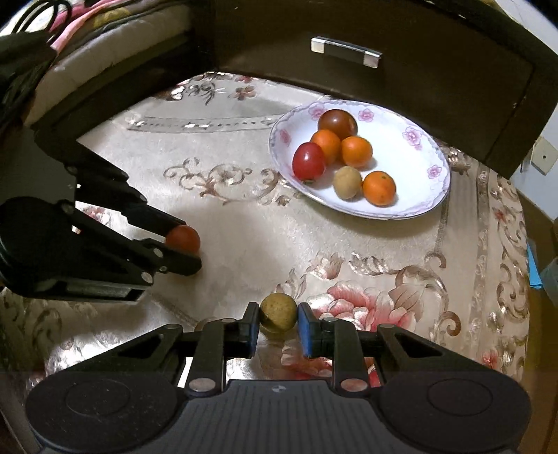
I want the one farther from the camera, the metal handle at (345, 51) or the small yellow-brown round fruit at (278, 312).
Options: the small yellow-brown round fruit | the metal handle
the metal handle
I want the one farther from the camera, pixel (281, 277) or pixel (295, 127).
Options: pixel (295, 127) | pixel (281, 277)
pixel (295, 127)
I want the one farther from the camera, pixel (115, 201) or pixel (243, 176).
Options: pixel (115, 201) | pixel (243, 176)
pixel (243, 176)
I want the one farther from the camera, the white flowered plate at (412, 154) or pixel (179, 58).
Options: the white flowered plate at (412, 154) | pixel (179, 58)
pixel (179, 58)
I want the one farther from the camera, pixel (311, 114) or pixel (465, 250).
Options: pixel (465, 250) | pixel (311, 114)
pixel (311, 114)
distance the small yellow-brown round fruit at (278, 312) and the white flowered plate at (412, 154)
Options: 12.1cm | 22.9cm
22.9cm
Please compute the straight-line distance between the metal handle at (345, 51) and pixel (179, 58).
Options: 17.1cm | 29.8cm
29.8cm
